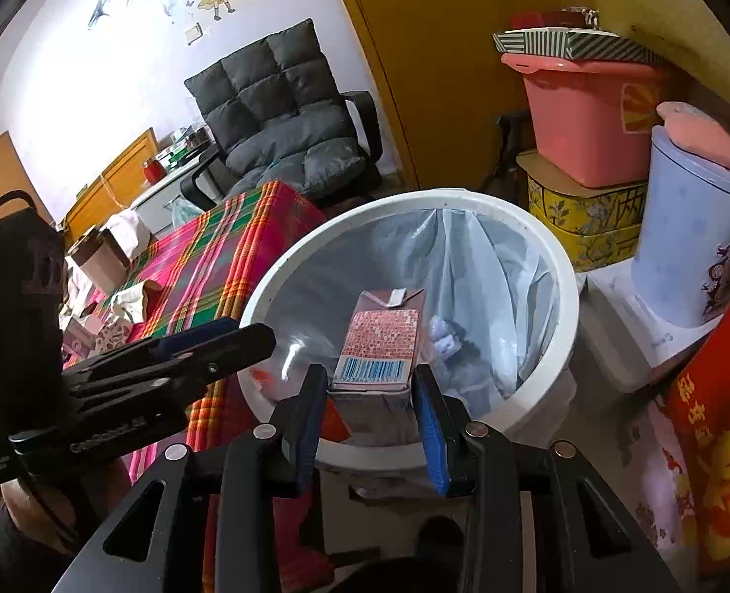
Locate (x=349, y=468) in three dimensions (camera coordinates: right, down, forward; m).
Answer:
(-0.007, 0.080, 0.123)

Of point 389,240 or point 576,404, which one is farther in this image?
point 576,404

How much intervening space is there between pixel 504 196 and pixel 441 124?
0.20 m

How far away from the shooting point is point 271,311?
0.804 feet

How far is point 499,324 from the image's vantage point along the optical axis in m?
0.28

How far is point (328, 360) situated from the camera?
0.911ft

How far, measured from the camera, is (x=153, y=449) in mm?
170

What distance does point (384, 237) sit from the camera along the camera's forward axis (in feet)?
0.97

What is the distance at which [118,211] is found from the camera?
48.64 inches

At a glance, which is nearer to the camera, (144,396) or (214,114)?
(144,396)

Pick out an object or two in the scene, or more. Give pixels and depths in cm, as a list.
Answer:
- pink milk carton (380, 347): 13.1 cm

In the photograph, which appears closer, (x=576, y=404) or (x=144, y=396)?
(x=144, y=396)

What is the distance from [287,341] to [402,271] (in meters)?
0.14

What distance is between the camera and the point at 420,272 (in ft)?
0.99

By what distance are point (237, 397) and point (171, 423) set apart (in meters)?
0.12

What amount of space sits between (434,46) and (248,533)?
1.932 ft

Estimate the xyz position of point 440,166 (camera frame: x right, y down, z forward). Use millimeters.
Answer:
(147, -256, 542)

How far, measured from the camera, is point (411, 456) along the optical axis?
4.65 inches
